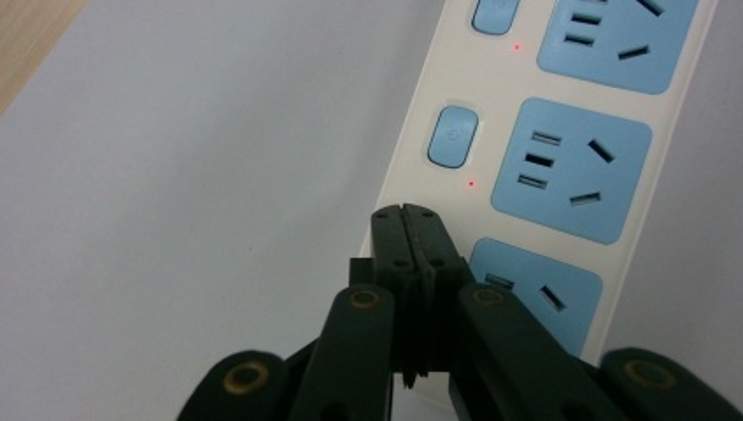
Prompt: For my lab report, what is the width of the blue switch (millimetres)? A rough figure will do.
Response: 11

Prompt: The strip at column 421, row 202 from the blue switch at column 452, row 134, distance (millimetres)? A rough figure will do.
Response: 22

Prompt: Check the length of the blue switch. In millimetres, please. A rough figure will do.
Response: 18

